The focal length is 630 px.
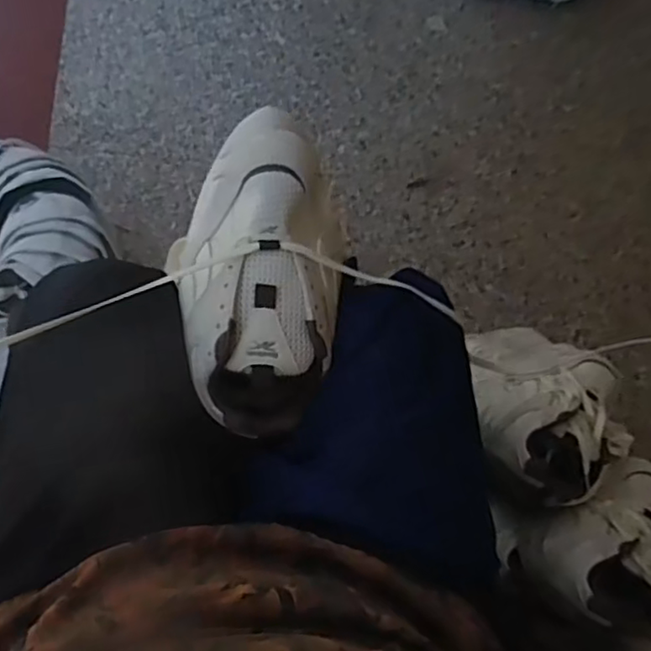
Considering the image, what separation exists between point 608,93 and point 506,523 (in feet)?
2.84

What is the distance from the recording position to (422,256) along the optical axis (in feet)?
3.56

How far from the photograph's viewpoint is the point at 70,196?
0.78m

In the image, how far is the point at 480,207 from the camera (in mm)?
1100

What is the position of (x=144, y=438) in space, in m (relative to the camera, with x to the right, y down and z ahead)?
(-0.135, 0.085, 0.446)

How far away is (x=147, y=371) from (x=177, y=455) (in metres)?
0.07

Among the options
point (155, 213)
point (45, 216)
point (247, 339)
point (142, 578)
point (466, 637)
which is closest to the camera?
point (142, 578)

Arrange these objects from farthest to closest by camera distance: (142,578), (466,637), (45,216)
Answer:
(45,216)
(466,637)
(142,578)

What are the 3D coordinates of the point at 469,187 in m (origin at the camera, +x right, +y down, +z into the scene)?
(0.219, -0.215, 1.104)

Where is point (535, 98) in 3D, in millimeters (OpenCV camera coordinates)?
(345, -383, 1222)

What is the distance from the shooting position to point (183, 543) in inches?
14.65

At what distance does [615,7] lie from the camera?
4.496 feet

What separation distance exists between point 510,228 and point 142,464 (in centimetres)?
82.9

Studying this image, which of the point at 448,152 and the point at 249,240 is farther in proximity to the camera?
the point at 448,152

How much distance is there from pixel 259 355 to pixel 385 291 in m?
0.11

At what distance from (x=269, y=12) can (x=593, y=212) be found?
643 mm

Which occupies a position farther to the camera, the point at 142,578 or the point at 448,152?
the point at 448,152

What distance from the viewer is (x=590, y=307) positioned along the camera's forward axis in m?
1.10

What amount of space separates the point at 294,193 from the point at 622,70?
42.51 inches

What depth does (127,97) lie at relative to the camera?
1011 mm

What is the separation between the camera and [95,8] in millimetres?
1046

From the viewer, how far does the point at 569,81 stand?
1261mm

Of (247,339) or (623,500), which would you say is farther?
(623,500)
